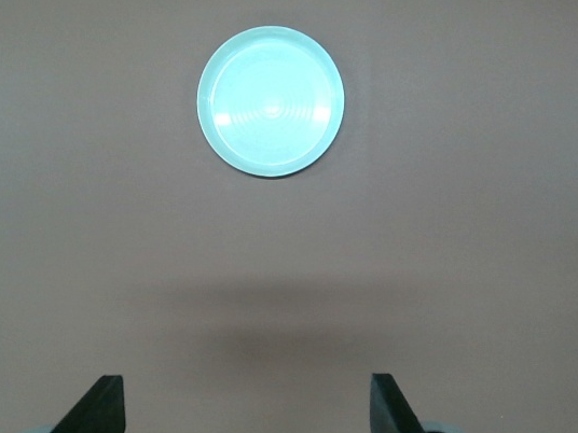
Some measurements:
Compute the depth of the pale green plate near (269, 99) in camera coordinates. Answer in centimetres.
53.8 centimetres
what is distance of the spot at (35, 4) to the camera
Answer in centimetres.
53.3 centimetres
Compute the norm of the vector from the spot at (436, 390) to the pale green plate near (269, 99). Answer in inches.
17.6 inches
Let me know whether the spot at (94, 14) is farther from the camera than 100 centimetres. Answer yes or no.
no
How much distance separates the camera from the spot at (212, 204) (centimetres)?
55.1 centimetres
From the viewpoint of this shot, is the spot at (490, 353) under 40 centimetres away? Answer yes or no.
no
